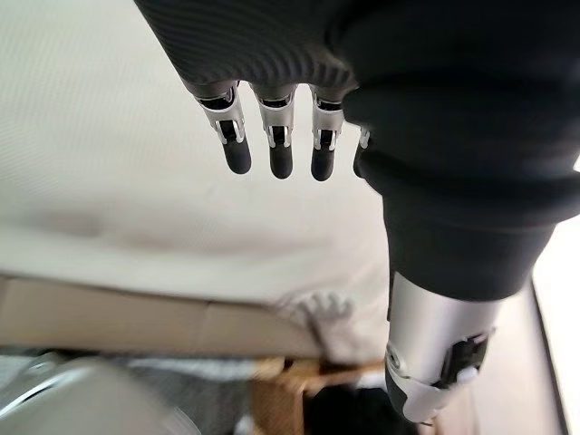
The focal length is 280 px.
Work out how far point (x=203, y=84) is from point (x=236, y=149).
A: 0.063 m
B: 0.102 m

A

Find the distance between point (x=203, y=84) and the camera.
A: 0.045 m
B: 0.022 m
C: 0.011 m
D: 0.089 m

D

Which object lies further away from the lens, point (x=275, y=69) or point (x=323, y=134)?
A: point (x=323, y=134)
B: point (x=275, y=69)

A

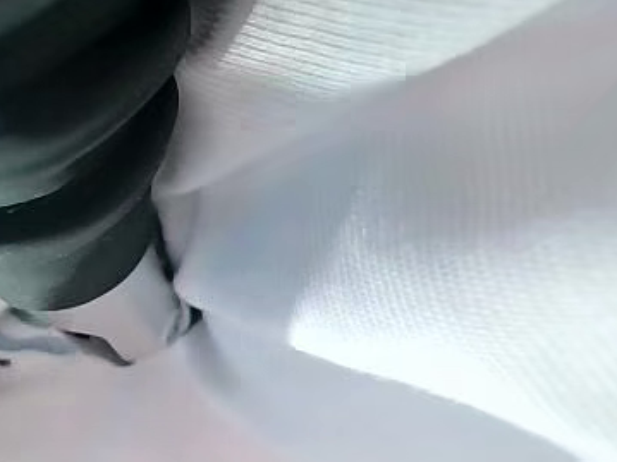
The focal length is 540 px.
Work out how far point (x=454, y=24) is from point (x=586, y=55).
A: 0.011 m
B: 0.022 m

B

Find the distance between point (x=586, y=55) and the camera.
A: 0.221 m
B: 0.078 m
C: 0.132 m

B

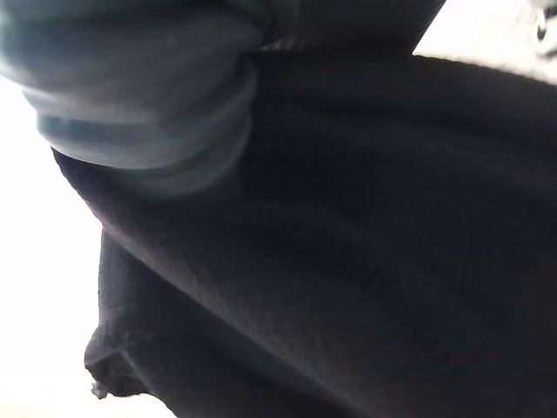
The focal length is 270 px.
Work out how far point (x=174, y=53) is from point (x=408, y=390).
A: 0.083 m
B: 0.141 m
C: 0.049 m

A

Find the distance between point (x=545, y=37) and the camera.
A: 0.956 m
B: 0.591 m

B

